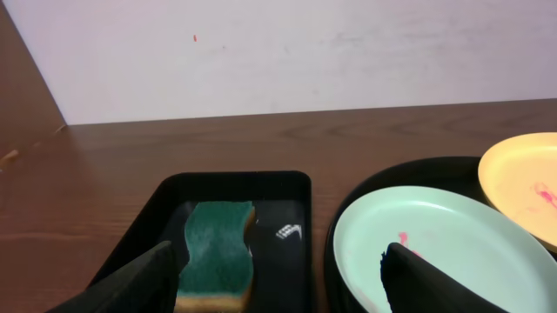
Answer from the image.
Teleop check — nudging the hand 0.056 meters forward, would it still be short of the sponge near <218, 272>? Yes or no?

yes

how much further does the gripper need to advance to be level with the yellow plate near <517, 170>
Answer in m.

0.229 meters

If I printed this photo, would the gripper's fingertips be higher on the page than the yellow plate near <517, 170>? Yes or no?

no

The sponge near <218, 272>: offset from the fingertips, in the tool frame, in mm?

left 54 millimeters; down 129 millimeters; forward 107 millimeters

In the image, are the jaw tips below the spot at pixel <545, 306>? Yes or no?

no

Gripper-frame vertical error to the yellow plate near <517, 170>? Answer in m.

down 0.094 meters

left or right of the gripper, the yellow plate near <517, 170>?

right

